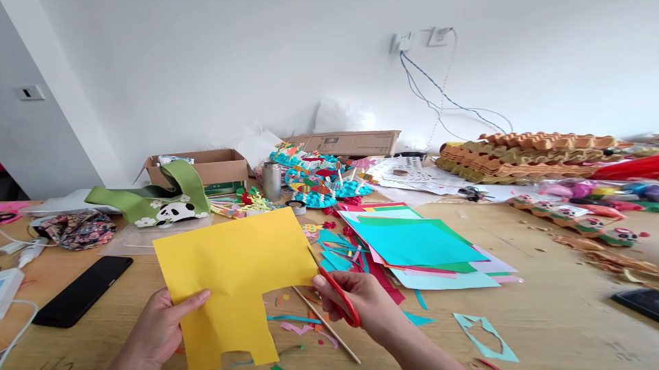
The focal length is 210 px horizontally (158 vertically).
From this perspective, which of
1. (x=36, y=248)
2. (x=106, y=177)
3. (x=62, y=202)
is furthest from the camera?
(x=106, y=177)

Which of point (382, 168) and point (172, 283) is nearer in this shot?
point (172, 283)

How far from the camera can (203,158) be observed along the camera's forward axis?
30.60 inches

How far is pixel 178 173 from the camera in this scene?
39.7 centimetres

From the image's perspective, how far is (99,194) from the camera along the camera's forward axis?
340 mm

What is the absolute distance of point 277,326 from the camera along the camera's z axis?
1.060 ft

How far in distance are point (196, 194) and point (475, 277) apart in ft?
2.015

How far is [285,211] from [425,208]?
57.9 cm

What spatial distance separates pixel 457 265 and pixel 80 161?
159.3 centimetres

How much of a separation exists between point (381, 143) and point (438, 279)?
68.2 cm

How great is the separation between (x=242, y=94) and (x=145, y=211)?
1.088 meters

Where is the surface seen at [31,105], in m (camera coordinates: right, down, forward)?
(-1.294, -0.489, 0.571)

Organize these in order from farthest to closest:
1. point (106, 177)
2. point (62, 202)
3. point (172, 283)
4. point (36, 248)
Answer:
point (106, 177) → point (62, 202) → point (36, 248) → point (172, 283)

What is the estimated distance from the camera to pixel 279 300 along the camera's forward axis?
0.363m

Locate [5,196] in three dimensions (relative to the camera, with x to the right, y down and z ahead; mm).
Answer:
(-2048, 103, 767)

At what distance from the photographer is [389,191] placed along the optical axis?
0.883 m

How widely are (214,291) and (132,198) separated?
1.134 ft

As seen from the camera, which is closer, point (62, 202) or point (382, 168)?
point (62, 202)

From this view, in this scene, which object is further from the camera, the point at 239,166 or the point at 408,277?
the point at 239,166

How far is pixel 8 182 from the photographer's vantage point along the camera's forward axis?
0.757m

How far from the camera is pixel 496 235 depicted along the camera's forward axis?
0.706 metres

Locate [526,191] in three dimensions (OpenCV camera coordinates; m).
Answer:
(0.638, 0.030, 1.027)

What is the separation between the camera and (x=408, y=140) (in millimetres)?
1425
